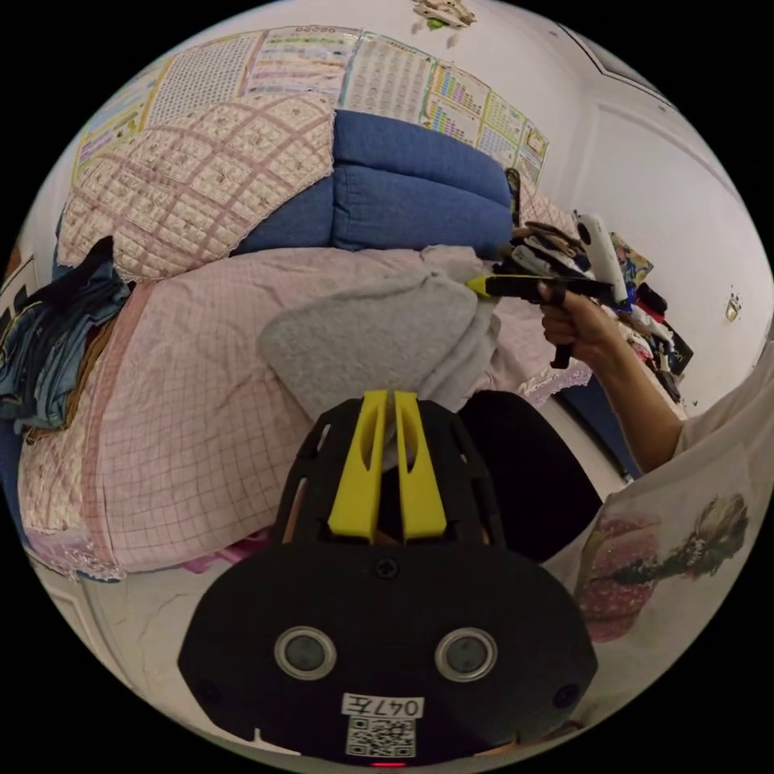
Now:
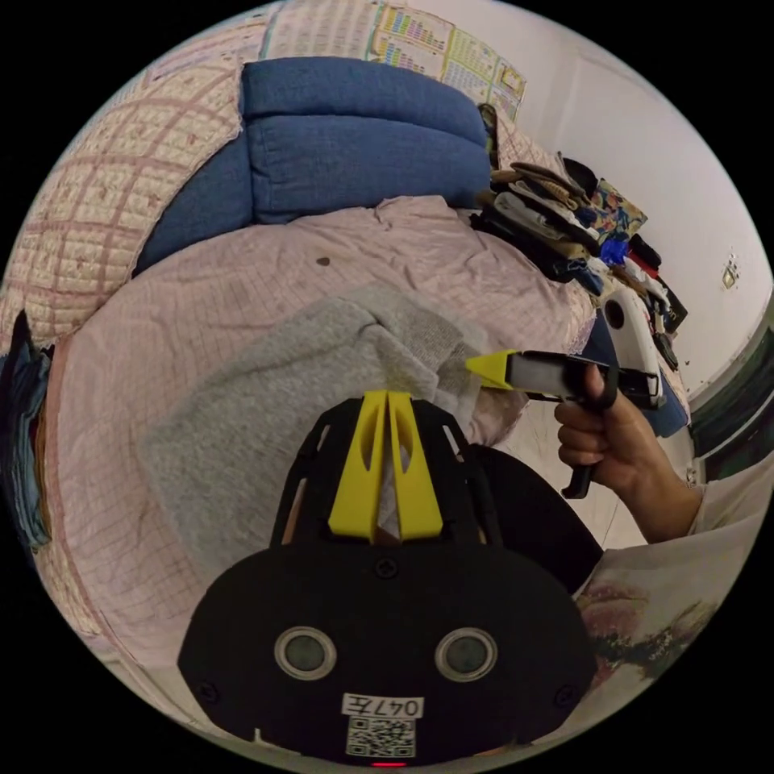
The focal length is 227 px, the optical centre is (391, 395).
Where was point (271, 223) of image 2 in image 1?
[343, 249]
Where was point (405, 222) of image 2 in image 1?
[442, 263]
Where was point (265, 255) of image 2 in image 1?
[345, 267]
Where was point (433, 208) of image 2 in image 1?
[464, 256]
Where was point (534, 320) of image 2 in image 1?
[535, 335]
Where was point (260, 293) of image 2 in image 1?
[344, 286]
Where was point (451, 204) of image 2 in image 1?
[479, 255]
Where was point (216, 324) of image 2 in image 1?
[313, 296]
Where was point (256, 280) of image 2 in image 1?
[340, 279]
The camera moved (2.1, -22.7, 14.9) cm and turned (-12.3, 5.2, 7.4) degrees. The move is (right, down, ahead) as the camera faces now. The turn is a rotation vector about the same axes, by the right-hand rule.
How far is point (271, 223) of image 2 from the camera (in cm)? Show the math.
Match in image 1: (343, 249)
Lens distortion: too large to triangulate
Depth ≈ 60.3 cm
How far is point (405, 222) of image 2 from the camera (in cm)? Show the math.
Match in image 1: (442, 263)
Lens distortion: too large to triangulate
Depth ≈ 71.0 cm
